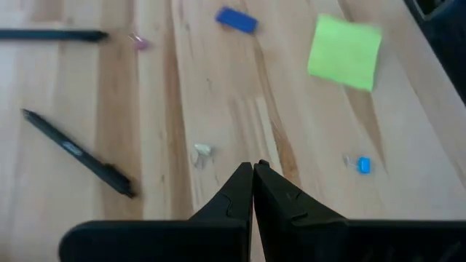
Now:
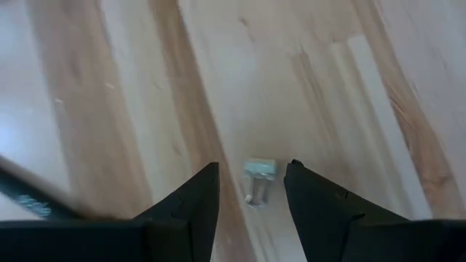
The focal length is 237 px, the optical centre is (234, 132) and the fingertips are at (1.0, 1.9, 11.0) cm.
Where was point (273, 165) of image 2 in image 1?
[210, 148]
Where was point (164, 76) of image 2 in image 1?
[163, 101]
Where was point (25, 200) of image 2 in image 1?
[66, 144]
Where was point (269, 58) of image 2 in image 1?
[217, 100]
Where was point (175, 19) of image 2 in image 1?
[174, 73]
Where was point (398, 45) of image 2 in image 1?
[279, 105]
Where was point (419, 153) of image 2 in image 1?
[282, 153]
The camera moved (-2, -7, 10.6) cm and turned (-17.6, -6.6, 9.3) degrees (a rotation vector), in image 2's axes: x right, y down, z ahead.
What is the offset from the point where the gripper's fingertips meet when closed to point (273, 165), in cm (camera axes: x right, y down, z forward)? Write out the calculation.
Same point in image 1: (210, 148)
Lens distortion: small
Without the rotation = (210, 148) rotated by (17.6, 6.6, -9.3) degrees = (234, 76)
Disparity in y = 76 - 165 = -89 px
Pixels from centre = 76 - 132 = -56 px
Depth = (focal length * move down - pixels from centre * move ahead) / disparity = (237 * (-7) - (-56) * 10.6) / (-89) = (-1659 - (-593.6)) / (-89) = -1065.4 / (-89) = 12.0 cm
Right of the camera = (x - centre x) * depth / focal length = (273 - 234) * 12.0 / 237 = 2.0 cm
Down from the camera = (y - centre y) * depth / focal length = (165 - 132) * 12.0 / 237 = 1.7 cm
Offset = (right, down, depth) - fingertips = (2.0, 1.7, 12.0) - (1.0, 1.9, 11.0) = (1.0, -0.2, 1.0) cm
Would closing now pinch that exact spot? maybe
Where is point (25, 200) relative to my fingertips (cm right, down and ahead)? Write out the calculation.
Same point in image 1: (66, 144)
Lens distortion: small
Without the rotation = (66, 144) rotated by (17.6, 6.6, -9.3) degrees = (100, 96)
Disparity in y = 96 - 200 = -104 px
Pixels from centre = 96 - 132 = -36 px
Depth = (focal length * move down - pixels from centre * move ahead) / disparity = (237 * (-7) - (-36) * 10.6) / (-104) = (-1659 - (-381.6)) / (-104) = -1277.4 / (-104) = 12.3 cm
Right of the camera ≈ -11.0 cm
Down from the camera ≈ 3.6 cm
Offset = (right, down, depth) - fingertips = (-11.0, 3.6, 12.3) - (1.0, 1.9, 11.0) = (-12.0, 1.7, 1.3) cm
Would closing now pinch that exact spot? no
